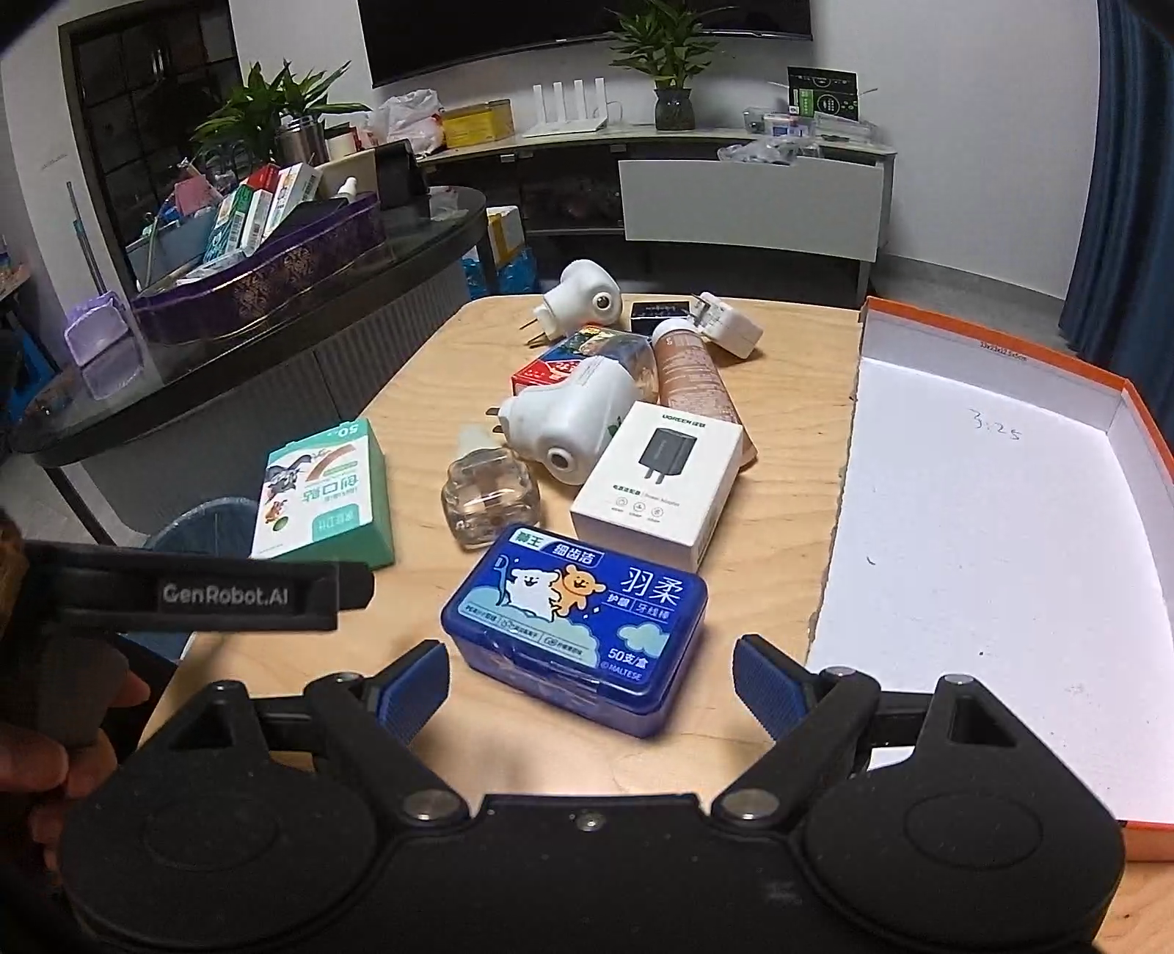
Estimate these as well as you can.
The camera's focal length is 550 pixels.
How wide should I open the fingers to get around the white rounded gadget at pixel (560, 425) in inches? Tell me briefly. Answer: Close to 1.8 inches.
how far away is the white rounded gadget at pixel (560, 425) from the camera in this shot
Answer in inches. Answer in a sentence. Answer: It's 9.9 inches away.
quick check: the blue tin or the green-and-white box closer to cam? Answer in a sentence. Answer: That's the blue tin.
